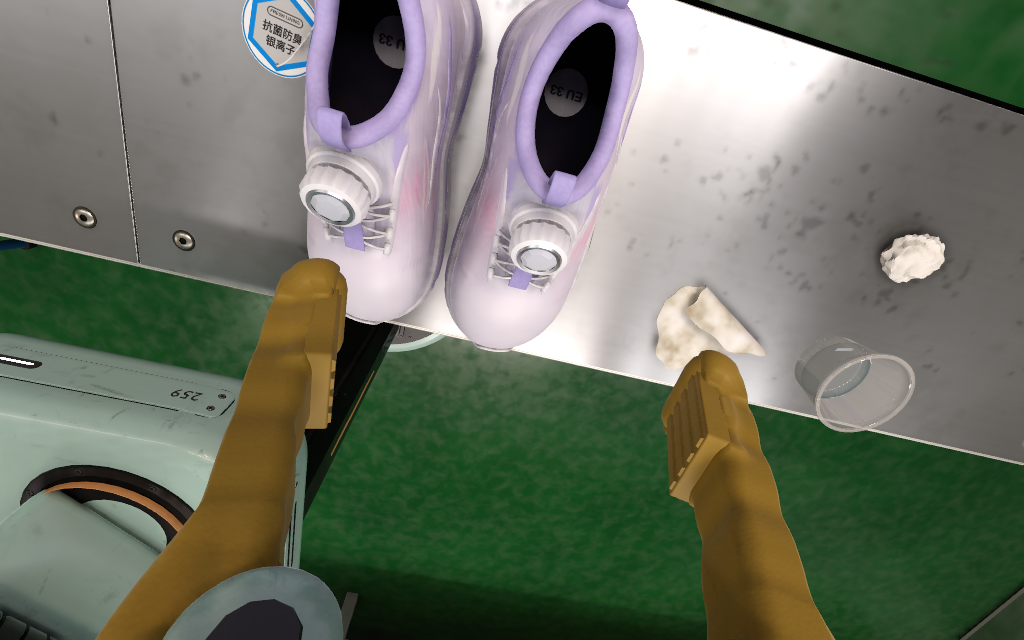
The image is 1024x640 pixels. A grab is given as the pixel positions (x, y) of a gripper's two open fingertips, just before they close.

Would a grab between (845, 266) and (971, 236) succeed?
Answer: Yes

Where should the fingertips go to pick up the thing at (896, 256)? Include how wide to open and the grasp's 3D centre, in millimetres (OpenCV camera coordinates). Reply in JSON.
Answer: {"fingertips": [[878, 290], [933, 217]], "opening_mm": 58, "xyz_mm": [284, -47, 319]}

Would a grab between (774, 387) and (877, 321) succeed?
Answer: Yes

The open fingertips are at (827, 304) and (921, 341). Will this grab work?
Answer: No

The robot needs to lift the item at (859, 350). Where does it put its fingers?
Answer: [[790, 409], [887, 332]]

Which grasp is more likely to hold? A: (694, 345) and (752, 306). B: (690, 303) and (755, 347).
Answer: A

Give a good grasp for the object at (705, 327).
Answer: [[699, 343], [747, 308]]

